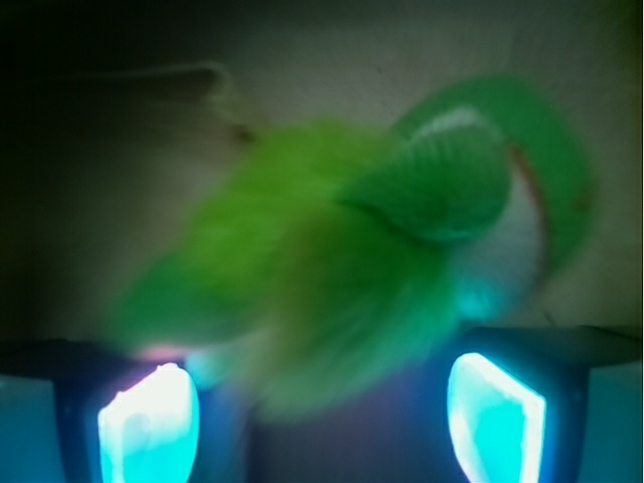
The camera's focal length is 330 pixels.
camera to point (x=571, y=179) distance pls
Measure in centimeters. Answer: 7.2 cm
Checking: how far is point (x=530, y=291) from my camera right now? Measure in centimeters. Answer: 7.3 cm
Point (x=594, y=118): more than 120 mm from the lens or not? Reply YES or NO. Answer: NO
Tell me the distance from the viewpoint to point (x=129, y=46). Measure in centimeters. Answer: 7.5 cm
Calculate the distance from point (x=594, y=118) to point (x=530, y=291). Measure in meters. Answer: 0.043 m
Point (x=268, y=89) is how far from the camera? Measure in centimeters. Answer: 7.6 cm
